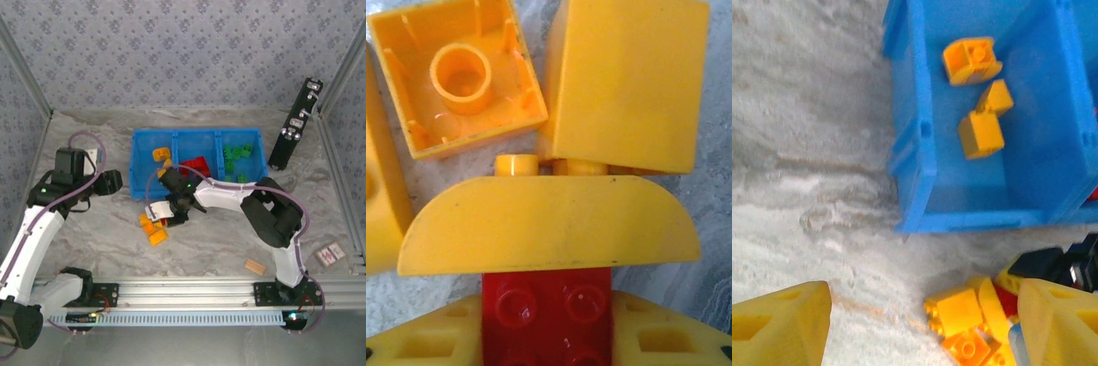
### Judge whether the orange arched brick located at column 549, row 223 lies more than 27 mm away from the camera. Reply YES or NO.
YES.

### How far from the camera would you say the red brick located at column 547, row 321 is? Use a full sentence.
The depth of the red brick located at column 547, row 321 is 73 mm.

### Estimate the camera's range to pixel column 405, row 59. Tell me briefly.
The depth of pixel column 405, row 59 is 81 mm.

### Taking depth into account, what's the distance between the red brick located at column 547, row 321 and the orange arched brick located at column 549, row 223? Use a full sentence.
Taking depth into account, the red brick located at column 547, row 321 and the orange arched brick located at column 549, row 223 are 24 mm apart.

